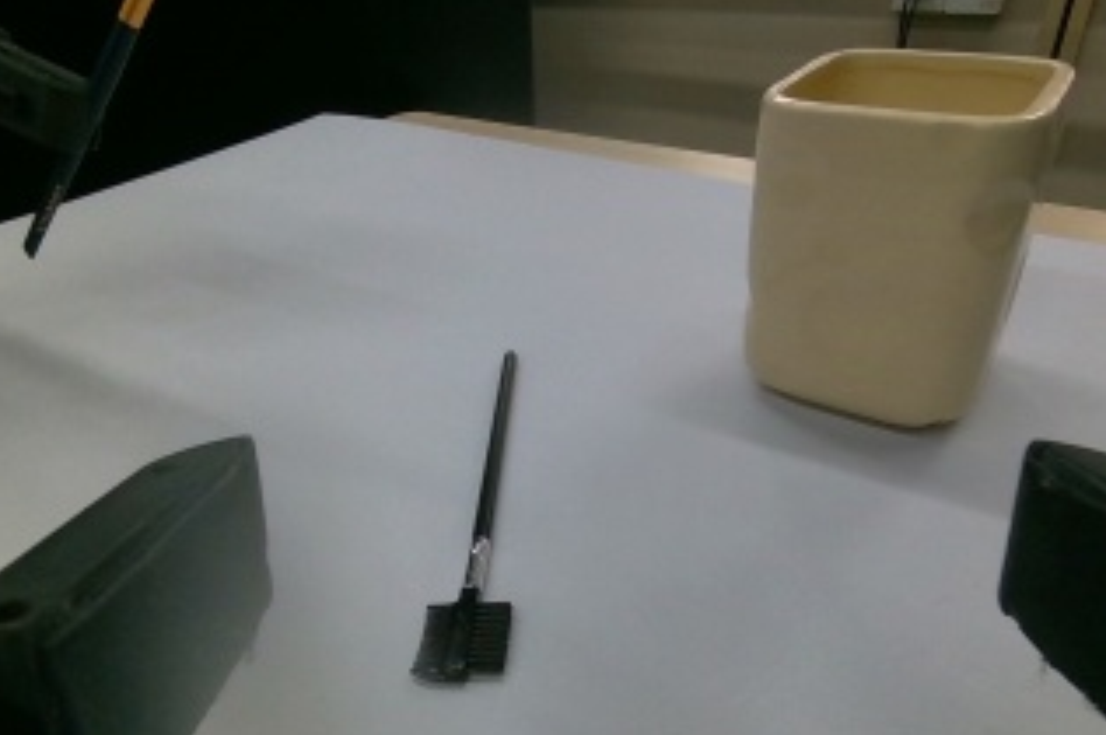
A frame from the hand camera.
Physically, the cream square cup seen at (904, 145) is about 0.130m in length.
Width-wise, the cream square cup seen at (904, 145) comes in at 0.084m.
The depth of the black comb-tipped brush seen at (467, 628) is 0.215m.
